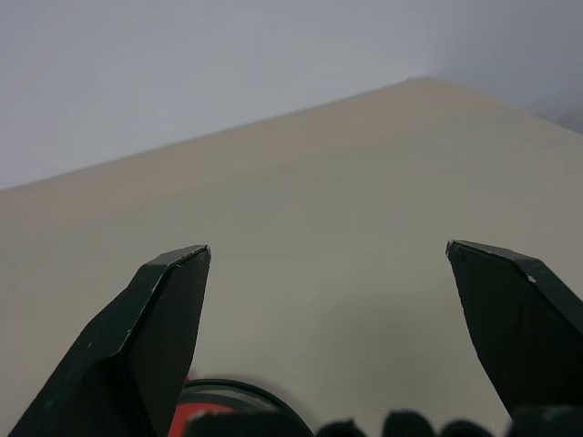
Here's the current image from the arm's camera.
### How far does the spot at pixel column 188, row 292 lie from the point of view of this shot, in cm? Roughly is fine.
8cm

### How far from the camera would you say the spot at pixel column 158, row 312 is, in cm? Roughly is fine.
7cm

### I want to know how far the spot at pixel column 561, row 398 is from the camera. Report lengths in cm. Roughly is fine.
6cm

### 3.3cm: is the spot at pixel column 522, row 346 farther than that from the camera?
Yes

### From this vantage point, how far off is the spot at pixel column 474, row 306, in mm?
87mm

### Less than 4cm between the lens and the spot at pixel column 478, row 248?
No

